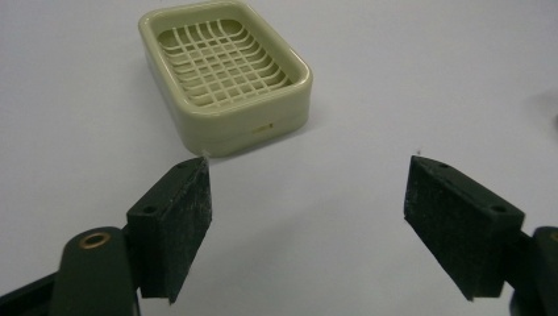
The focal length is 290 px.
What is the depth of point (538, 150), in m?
0.191
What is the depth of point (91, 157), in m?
0.162
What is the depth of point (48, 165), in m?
0.156
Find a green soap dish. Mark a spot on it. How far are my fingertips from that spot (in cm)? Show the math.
Where the fingertips would meet: pixel (305, 174), depth ≈ 11.2 cm
Green soap dish: pixel (230, 74), depth ≈ 19.7 cm
Forward = object depth - fingertip depth = 19.7 - 11.2 = 8.5 cm
Right of the fingertips ≈ -4.3 cm
Down from the fingertips ≈ -6.4 cm
Straight-line distance = sqrt(forward^2 + right^2 + down^2) = sqrt(8.5^2 + (-4.3)^2 + (-6.4)^2) = 11.5 cm
